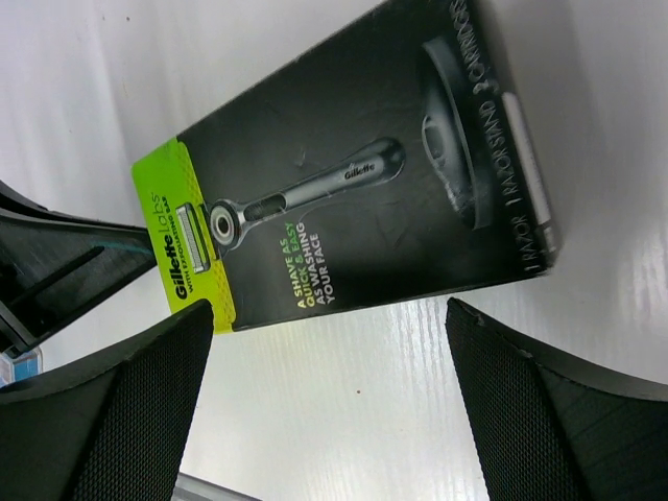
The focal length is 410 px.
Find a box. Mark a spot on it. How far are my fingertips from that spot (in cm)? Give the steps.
Where the fingertips would meet: pixel (326, 308), depth: about 14.9 cm
Box: pixel (370, 177), depth: about 14.2 cm
Forward = object depth - fingertip depth = 14.2 - 14.9 = -0.7 cm
Right of the fingertips: about 1.5 cm
Down from the fingertips: about -4.6 cm
Distance = sqrt(forward^2 + right^2 + down^2) = sqrt((-0.7)^2 + 1.5^2 + (-4.6)^2) = 4.9 cm
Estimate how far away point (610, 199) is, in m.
0.150
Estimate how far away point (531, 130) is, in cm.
16.0
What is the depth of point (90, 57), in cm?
30.6
